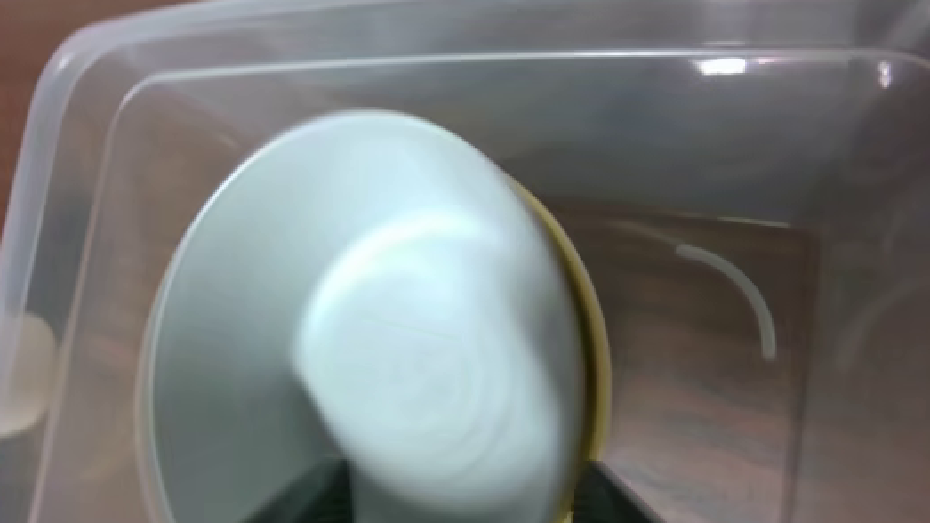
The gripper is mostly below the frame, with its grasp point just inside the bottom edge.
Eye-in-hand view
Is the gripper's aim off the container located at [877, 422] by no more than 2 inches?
no
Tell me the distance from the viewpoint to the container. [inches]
5.7
